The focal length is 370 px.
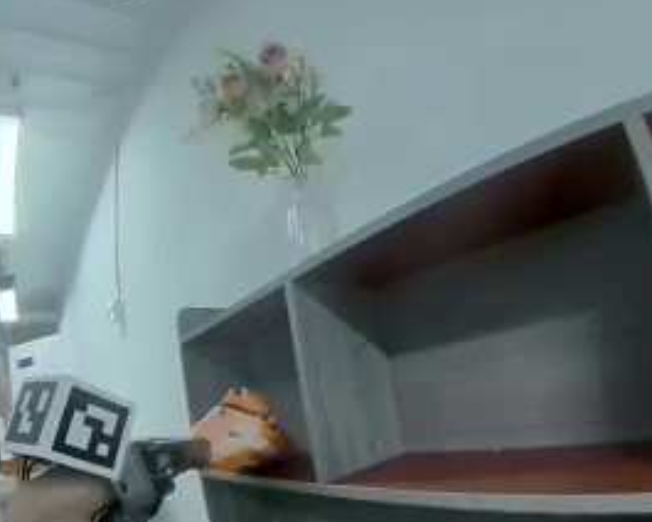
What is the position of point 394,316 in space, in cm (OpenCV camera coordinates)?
(8.1, 6.3, 43.0)

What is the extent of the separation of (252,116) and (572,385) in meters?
0.444

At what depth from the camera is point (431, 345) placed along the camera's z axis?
15.24 inches

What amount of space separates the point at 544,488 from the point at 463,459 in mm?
125

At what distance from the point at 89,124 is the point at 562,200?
2.596m

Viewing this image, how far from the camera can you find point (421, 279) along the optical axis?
1.342 ft

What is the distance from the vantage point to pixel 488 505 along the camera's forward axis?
0.196m

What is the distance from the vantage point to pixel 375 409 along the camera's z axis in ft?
1.261

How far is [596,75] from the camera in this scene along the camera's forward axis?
0.982 feet

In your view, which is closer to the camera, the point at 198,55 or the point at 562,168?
the point at 562,168

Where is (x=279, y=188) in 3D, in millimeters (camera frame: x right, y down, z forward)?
(-79, -125, 661)

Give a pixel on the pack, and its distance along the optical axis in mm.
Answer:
(234, 427), 411 mm

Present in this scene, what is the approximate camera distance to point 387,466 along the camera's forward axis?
13.09 inches

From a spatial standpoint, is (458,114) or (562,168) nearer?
(562,168)

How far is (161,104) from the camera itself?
4.329 feet

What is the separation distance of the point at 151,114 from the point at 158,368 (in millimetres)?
945

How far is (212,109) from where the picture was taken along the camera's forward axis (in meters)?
0.464

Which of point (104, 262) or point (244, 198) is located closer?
point (244, 198)
